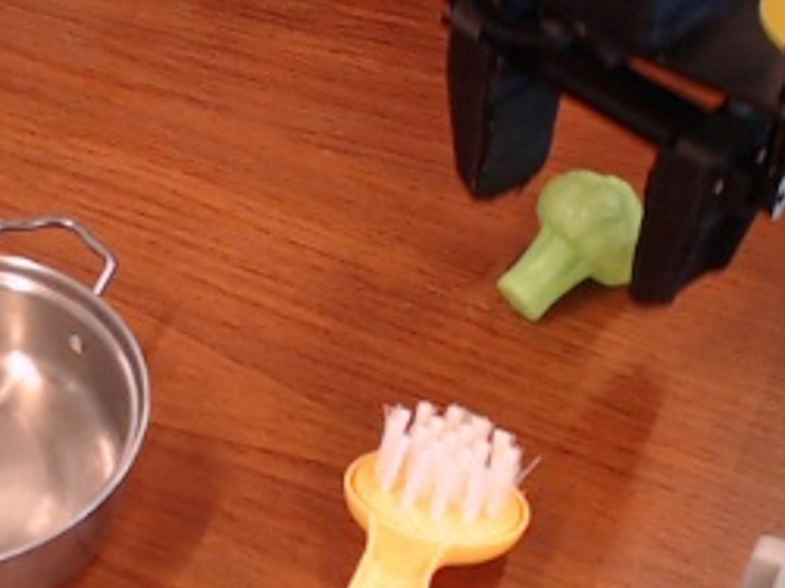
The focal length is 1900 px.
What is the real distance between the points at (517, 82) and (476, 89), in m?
0.011
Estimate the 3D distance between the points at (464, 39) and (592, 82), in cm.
3.4
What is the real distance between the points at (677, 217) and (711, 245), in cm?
2.8
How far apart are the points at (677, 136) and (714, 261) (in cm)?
4.1
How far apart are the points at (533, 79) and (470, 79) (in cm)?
2.1
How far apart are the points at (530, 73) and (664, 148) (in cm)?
5.0
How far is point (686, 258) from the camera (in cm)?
42.8
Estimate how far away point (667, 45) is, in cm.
41.4
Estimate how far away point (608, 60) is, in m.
0.441
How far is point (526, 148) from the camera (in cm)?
48.1
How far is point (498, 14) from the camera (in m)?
0.450
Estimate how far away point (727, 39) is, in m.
0.414
